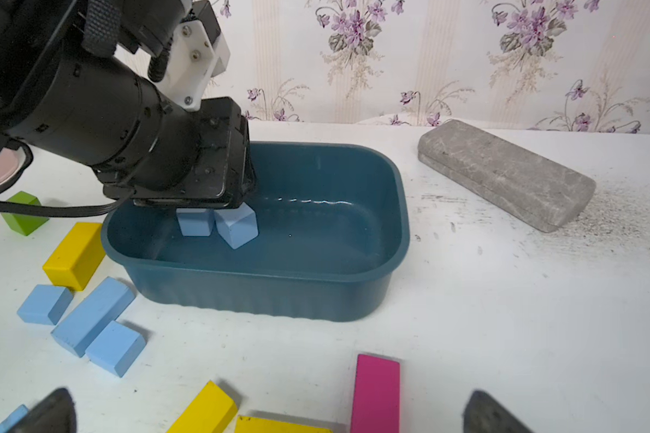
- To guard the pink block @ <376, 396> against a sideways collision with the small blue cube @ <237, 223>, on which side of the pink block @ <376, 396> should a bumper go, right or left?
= left
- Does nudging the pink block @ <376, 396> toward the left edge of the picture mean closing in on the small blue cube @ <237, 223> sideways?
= yes
